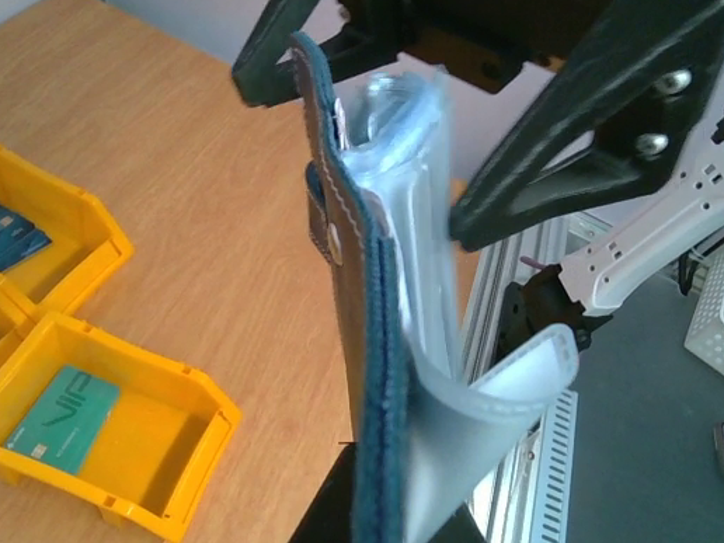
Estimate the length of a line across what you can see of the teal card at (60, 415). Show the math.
Actual size ~ 5.8 cm
Edge pixels: (36, 403), (95, 434)
Size in pixels = sqrt((95 - 36)**2 + (434 - 403)**2) = 67 px
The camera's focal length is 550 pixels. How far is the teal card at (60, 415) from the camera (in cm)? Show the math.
Distance from the camera = focal length * actual size / size in pixels = 550 * 5.8 / 67 = 47.6 cm
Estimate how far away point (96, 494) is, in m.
0.389
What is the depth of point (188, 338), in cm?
55.8
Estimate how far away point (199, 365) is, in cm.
54.6
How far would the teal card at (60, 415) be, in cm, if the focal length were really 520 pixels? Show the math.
Distance from the camera = focal length * actual size / size in pixels = 520 * 5.8 / 67 = 45.0 cm
